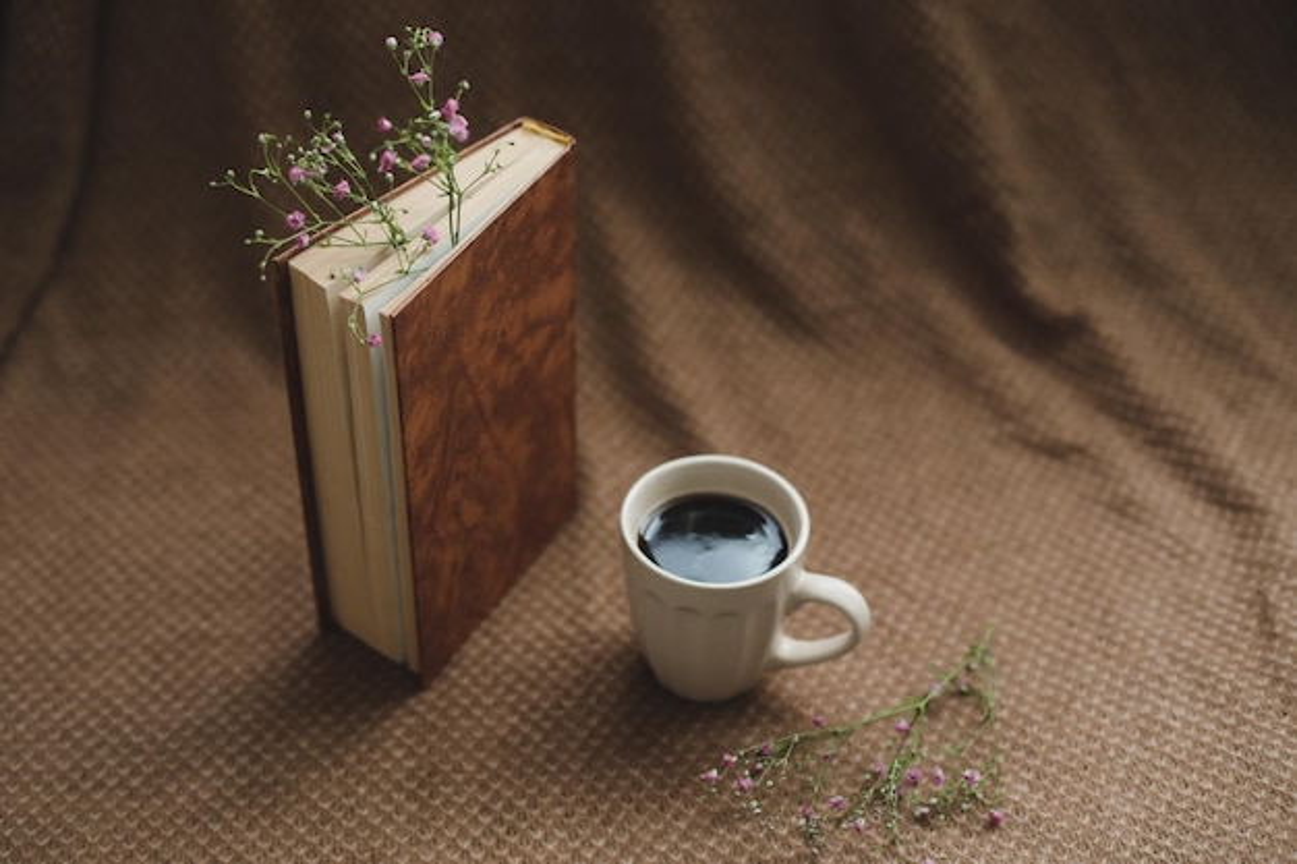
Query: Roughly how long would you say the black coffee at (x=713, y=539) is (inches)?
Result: 2.4
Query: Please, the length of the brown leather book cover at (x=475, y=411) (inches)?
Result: 9.4
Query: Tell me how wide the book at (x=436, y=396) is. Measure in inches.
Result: 4.8
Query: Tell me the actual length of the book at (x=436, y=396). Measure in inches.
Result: 8.7
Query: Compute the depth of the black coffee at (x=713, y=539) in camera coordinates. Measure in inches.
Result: 36.3
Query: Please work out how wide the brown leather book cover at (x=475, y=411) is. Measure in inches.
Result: 4.9
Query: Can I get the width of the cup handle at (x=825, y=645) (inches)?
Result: 1.3
